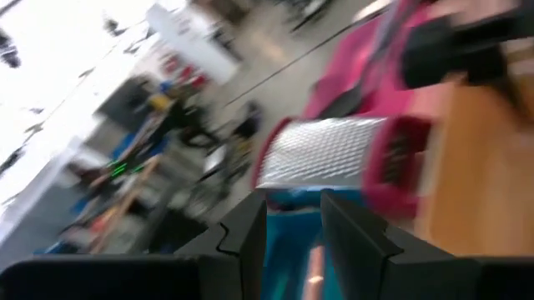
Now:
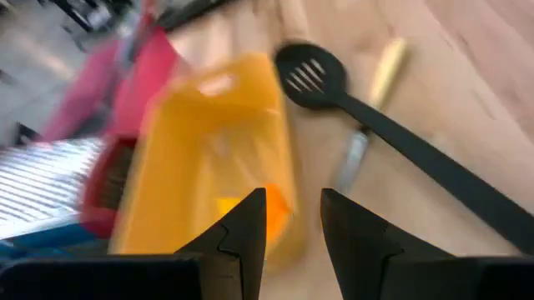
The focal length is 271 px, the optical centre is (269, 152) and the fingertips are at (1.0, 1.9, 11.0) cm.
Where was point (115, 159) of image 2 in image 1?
[394, 141]
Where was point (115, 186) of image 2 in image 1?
[395, 163]
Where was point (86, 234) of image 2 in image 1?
[366, 204]
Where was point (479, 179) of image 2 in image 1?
out of view
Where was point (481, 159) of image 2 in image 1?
out of view
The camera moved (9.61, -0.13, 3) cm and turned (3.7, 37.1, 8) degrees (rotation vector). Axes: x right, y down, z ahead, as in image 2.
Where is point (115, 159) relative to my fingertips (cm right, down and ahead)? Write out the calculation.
In image 1: (394, 141)
Lens distortion: small
With the camera's turn undone = (394, 141) rotated by (-3.7, -37.1, -8) degrees = (209, 155)
Disparity in x = 209 - 115 = 94 px
Pixels from centre = 209 - 269 = -60 px
Depth = (focal length · move right - pixels from centre · move ahead) / disparity = (271 · 9.61 - (-60) · 3) / 94 = (2604.31 - (-180)) / 94 = 2784.31 / 94 = 29.6 cm
Right of the camera ≈ -17.0 cm
Down from the camera ≈ 0.8 cm
Offset = (right, down, depth) - fingertips = (-17.0, 0.8, 29.6) - (1.0, 1.9, 11.0) = (-18.0, -1.1, 18.6) cm
Between the fingers? no
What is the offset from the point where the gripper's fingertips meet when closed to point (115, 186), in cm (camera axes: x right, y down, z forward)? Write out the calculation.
In image 1: (395, 163)
Lens distortion: small
With the camera's turn undone = (395, 163) rotated by (-3.7, -37.1, -8) degrees = (213, 175)
Disparity in x = 213 - 115 = 98 px
Pixels from centre = 213 - 269 = -56 px
Depth = (focal length · move right - pixels from centre · move ahead) / disparity = (271 · 9.61 - (-56) · 3) / 98 = (2604.31 - (-168)) / 98 = 2772.31 / 98 = 28.3 cm
Right of the camera = (x - centre x) · depth / focal length = (115 - 269) · 28.3 / 271 = -16.1 cm
Down from the camera = (y - centre y) · depth / focal length = (186 - 152) · 28.3 / 271 = 3.6 cm
Offset = (right, down, depth) - fingertips = (-16.1, 3.6, 28.3) - (1.0, 1.9, 11.0) = (-17.1, 1.7, 17.3) cm
Between the fingers? no
